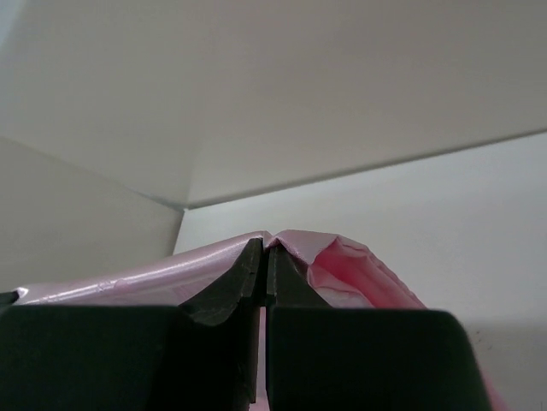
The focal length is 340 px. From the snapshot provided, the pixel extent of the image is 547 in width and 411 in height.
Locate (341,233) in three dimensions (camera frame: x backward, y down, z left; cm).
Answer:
(-64.4, 5.8, -11.5)

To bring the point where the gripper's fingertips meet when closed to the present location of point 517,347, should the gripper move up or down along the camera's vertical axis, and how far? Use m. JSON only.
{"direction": "down", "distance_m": 0.159}

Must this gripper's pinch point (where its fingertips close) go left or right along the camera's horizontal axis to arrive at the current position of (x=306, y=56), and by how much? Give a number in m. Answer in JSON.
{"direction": "right", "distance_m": 0.037}

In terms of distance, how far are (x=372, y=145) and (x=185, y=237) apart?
0.642 m

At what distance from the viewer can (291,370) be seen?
30mm

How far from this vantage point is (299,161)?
2.184 feet

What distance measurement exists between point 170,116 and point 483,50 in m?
0.465

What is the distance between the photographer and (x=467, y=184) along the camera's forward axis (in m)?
0.528

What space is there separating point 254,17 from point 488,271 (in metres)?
0.446

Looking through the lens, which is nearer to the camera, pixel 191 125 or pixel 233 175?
pixel 191 125

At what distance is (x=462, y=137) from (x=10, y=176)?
92.7 cm

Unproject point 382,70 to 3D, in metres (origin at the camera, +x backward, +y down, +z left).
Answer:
(-0.415, -0.165, -0.126)

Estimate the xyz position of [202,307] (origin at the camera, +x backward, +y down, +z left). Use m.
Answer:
(-0.075, 0.024, 0.018)

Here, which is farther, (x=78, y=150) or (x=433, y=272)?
(x=78, y=150)

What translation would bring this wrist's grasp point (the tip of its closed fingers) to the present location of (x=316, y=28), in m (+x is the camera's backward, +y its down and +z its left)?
(-0.222, -0.213, -0.045)

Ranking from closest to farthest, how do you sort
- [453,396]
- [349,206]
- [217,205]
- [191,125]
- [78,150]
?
[453,396] < [191,125] < [349,206] < [78,150] < [217,205]

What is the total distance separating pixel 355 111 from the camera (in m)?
0.498

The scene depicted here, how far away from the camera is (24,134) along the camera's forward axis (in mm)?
726

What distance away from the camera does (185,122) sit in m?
0.588

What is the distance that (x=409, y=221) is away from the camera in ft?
1.848

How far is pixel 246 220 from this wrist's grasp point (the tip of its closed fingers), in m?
0.699

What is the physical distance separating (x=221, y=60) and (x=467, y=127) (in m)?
0.366

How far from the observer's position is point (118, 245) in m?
0.916

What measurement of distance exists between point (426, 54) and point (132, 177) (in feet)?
2.437

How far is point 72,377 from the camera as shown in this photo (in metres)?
0.030

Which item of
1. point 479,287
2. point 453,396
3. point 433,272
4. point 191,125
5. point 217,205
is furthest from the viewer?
point 217,205

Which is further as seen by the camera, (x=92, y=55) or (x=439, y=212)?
(x=439, y=212)
